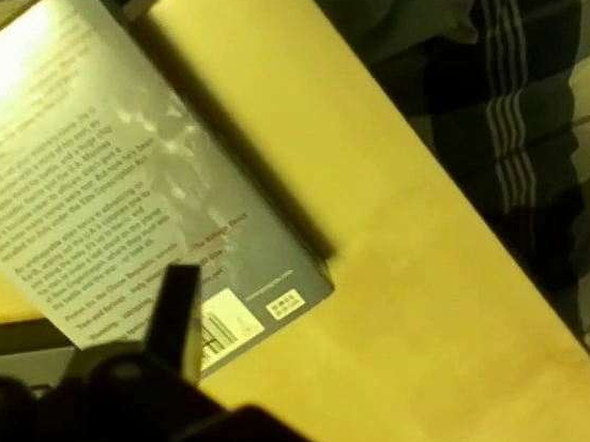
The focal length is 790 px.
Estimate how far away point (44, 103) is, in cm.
29.3
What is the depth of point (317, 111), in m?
0.34
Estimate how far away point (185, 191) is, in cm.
31.7
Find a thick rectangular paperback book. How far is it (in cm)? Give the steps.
Position in the image: (51, 149)
Edge pixels: (13, 282), (206, 127)
Span in the image = √((206 - 13)² + (282 - 127)²) = 248 px
Real span ≈ 10.4 cm
Depth = focal length · real span / span in the image = 790 · 10.4 / 248 = 33.1 cm
